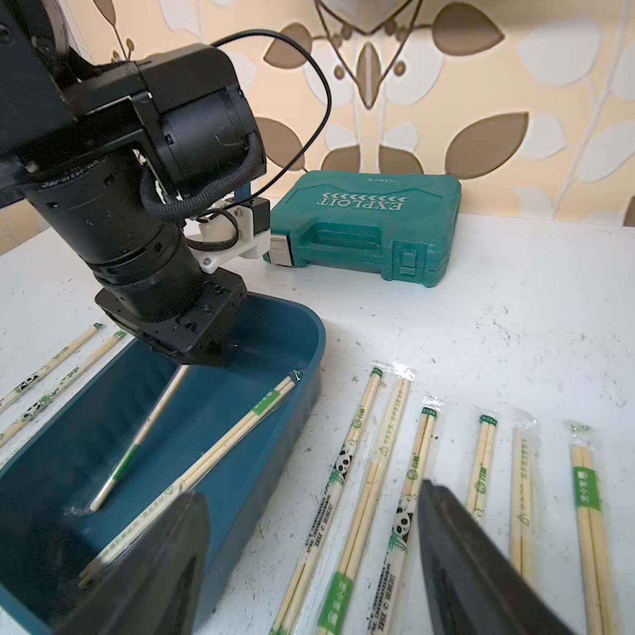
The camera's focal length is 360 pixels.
Prompt: With the green tool case near <377, 223> as the goal, is the required motion of the smooth plastic tray near <31, 545> to the left or to the right in the image?
Response: right

Prompt: Toward the smooth plastic tray near <31, 545>, does the green tool case near <377, 223> need to move up or down in the image?
Response: down

Prompt: From the camera's point of view, does the smooth plastic tray near <31, 545> need to move closer or farther to get to the green tool case near <377, 223>?
Response: farther

